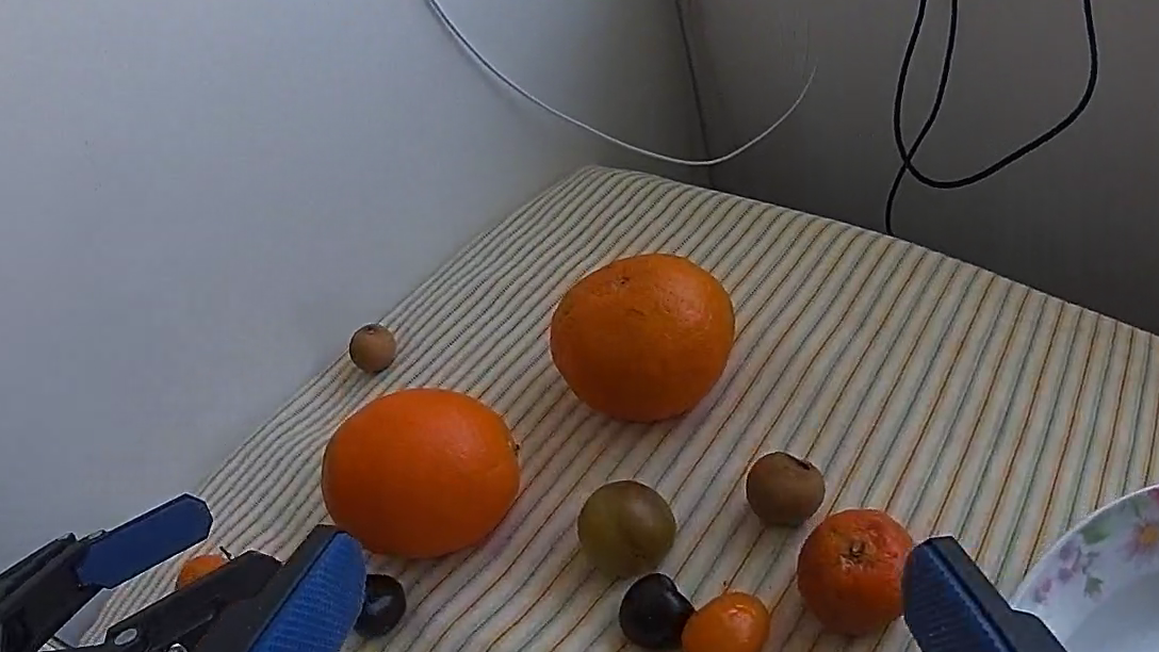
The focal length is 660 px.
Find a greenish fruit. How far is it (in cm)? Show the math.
Position in the image: (625, 528)
Edge pixels: (597, 570), (652, 488)
Apparent size = √((652 − 597)² + (570 − 488)²) = 99 px
Real size ≈ 3.5 cm
Distance from the camera = focal length × real size ÷ apparent size = 660 × 3.5 ÷ 99 = 23.3 cm
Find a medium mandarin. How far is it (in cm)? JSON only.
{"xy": [854, 571], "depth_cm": 17.3}
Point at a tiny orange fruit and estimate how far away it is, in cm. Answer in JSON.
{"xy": [727, 635], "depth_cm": 18.0}
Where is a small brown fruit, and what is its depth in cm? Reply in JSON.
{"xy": [373, 347], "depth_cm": 32.5}
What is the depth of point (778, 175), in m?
0.50
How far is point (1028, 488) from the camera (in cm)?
20.3
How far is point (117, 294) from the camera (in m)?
0.24
